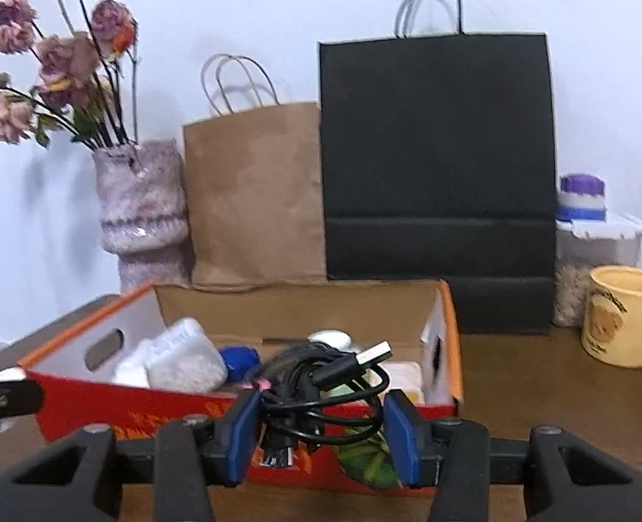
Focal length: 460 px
Q: How far from the camera would you say the surface at <615, 357> is?
A: 36.9 centimeters.
Q: what's the real distance the surface at <345, 473> to the surface at <615, 357>
A: 29.6 centimeters.
Q: how far is the surface at <255, 360> from the surface at <139, 320> in real life
A: 14.9 centimeters.
Q: Between the surface at <343, 326> and the surface at <80, 484>, what's the distance?
A: 41.8 centimeters.
